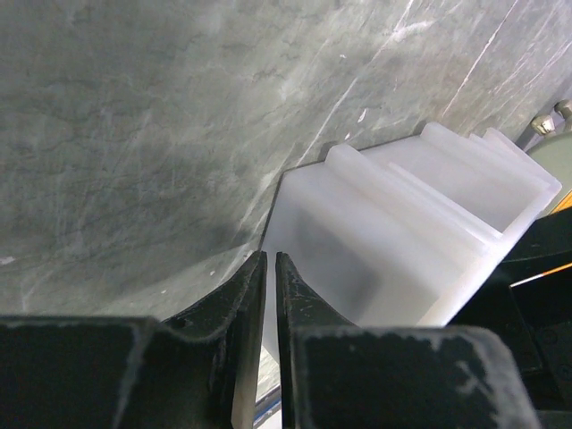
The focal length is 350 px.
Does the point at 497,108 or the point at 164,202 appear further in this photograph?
the point at 497,108

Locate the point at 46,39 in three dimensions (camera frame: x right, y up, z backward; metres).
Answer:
(-0.043, 0.032, -0.062)

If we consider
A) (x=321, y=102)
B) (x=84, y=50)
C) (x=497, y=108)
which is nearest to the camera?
(x=84, y=50)

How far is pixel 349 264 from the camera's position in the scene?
0.136 metres

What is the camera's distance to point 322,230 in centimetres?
14.0

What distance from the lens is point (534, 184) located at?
0.179 meters

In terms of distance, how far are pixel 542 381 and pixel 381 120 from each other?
0.139 m

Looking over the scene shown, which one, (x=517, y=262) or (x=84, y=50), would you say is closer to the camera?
(x=84, y=50)

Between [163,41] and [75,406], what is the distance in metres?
0.073

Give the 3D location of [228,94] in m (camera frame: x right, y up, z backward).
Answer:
(-0.016, 0.034, -0.098)

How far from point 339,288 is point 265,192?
4.9 centimetres

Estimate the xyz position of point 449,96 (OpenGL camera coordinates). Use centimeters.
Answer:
(10.1, 7.5, -21.5)

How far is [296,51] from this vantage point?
105mm

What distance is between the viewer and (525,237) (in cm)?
16.3

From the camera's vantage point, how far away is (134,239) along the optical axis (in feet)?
0.355

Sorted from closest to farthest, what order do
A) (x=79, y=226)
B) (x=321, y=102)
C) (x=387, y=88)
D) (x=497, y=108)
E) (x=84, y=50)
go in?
1. (x=84, y=50)
2. (x=79, y=226)
3. (x=321, y=102)
4. (x=387, y=88)
5. (x=497, y=108)

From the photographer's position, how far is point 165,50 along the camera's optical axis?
7.8 centimetres

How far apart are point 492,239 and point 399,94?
0.271 ft

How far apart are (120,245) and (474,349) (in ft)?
0.326

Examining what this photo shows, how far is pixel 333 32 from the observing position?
0.366 feet

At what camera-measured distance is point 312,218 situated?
141 mm

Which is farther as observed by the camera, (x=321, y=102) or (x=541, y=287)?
(x=541, y=287)

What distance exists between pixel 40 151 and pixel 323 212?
0.305ft
